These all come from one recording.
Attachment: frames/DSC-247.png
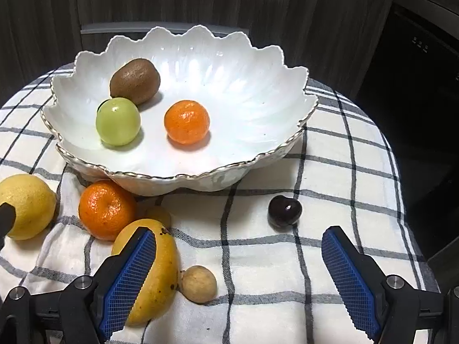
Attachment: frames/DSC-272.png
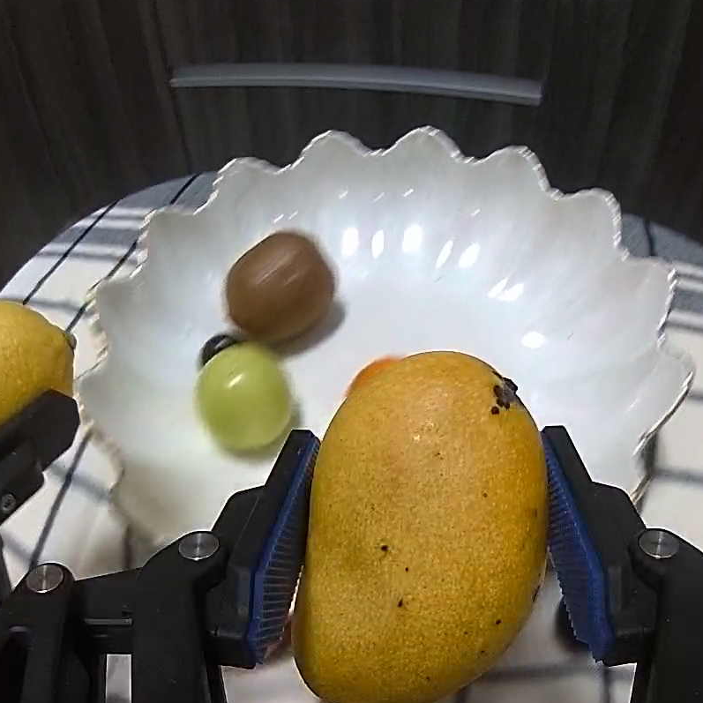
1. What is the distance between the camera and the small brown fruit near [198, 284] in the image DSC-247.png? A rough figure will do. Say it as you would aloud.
Fifteen centimetres
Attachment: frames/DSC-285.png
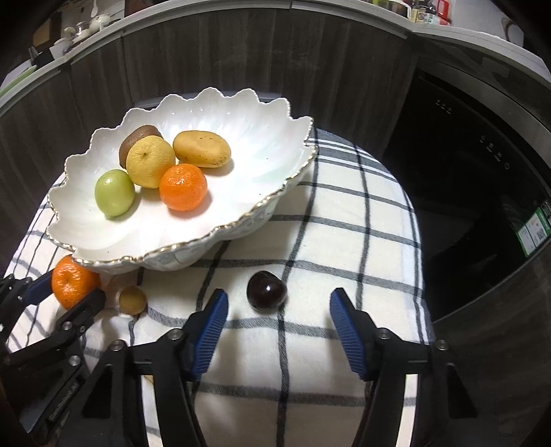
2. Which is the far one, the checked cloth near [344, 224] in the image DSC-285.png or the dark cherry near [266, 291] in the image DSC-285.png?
The checked cloth
